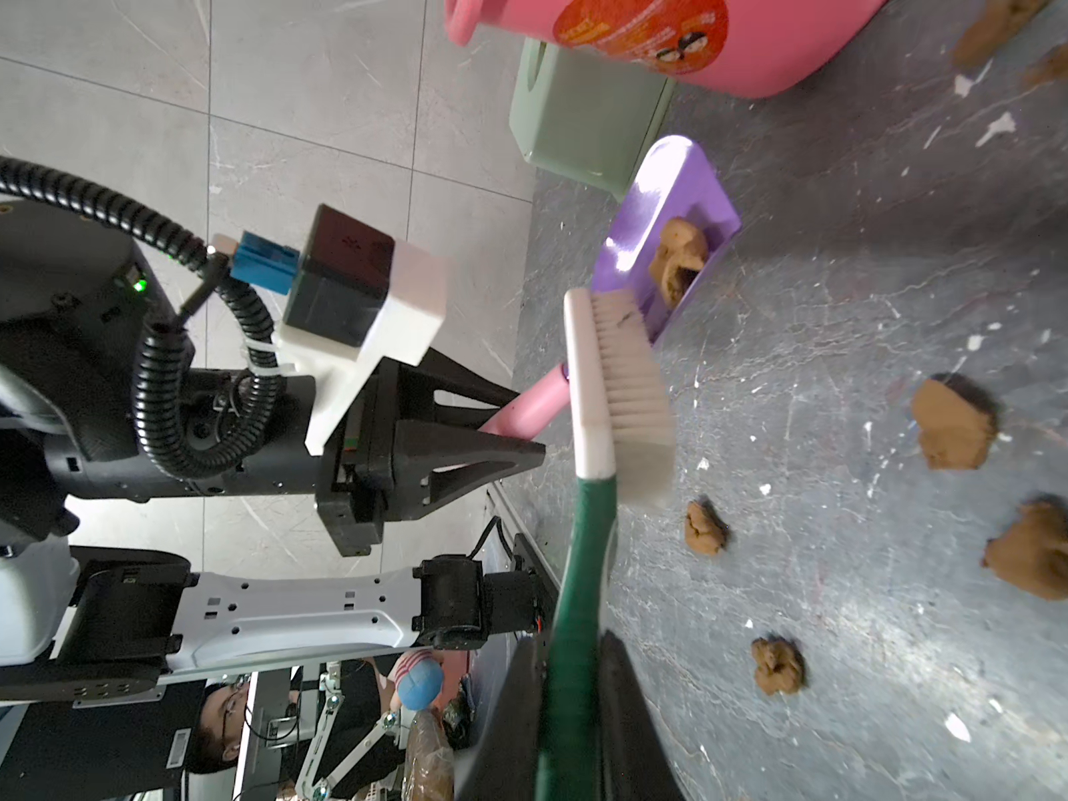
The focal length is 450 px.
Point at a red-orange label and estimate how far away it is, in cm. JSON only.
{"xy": [665, 35], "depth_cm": 20.3}
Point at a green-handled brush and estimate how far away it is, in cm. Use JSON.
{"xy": [621, 415], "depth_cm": 12.2}
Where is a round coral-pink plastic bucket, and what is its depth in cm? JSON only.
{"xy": [741, 48], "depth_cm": 21.2}
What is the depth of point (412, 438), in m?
0.204
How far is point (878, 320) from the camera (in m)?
0.199
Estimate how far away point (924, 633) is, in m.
0.174
